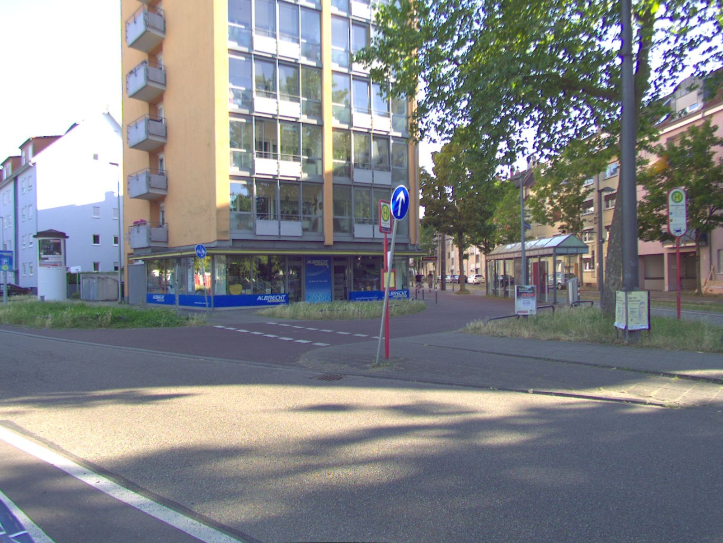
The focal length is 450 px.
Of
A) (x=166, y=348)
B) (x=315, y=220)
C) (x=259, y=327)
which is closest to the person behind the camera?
(x=166, y=348)

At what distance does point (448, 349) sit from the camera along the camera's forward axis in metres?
10.3

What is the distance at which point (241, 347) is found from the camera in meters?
10.7

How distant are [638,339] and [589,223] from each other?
38.6 metres

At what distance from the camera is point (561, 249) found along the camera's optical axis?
68.4 feet

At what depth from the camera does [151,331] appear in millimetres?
13819

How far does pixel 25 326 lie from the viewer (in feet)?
50.4

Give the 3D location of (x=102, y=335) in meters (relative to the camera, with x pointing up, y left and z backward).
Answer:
(-1.84, 7.68, -13.02)

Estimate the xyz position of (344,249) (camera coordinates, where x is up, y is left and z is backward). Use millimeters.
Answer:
(1059, 856, -22622)

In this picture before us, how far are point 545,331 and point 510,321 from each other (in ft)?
7.11

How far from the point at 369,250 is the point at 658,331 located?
13.9 m

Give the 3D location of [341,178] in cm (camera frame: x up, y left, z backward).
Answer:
(450, 100, -2252)

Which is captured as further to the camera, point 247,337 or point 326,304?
point 326,304

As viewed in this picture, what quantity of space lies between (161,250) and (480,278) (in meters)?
52.0

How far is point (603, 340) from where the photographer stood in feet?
35.7

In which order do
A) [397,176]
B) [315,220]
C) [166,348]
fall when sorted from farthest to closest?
1. [397,176]
2. [315,220]
3. [166,348]

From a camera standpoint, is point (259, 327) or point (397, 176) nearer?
point (259, 327)

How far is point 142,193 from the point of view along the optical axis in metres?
23.3

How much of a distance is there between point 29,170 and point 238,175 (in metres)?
35.8

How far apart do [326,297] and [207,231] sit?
6744 millimetres

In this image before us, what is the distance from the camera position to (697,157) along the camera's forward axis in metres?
27.9

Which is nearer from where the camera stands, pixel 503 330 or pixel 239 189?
pixel 503 330

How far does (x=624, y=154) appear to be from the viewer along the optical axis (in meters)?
13.2
